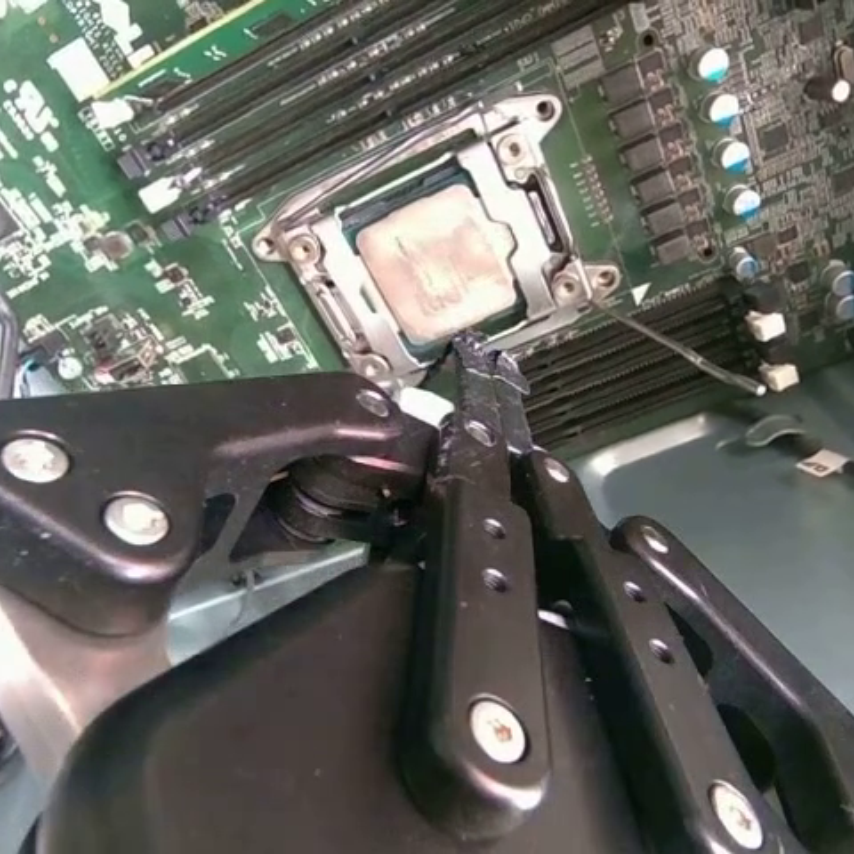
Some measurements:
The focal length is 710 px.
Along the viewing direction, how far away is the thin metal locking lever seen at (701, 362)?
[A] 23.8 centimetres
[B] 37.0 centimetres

A

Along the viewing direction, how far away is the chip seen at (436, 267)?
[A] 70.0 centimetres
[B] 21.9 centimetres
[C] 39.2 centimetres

B

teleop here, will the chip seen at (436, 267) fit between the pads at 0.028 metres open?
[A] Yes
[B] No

B

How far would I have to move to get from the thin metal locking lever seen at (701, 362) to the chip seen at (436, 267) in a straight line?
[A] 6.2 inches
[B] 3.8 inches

B

